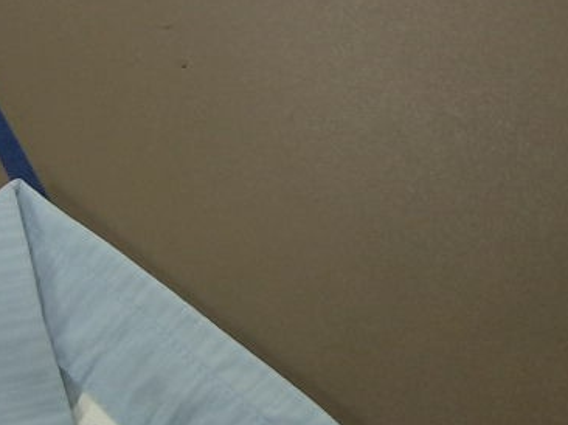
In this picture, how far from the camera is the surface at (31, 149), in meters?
0.272
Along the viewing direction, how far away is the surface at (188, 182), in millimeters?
245
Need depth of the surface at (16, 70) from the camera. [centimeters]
29.1
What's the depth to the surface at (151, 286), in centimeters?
22.9
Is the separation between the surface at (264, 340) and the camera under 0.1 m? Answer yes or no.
no
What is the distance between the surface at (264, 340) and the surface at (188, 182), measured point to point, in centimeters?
6.3
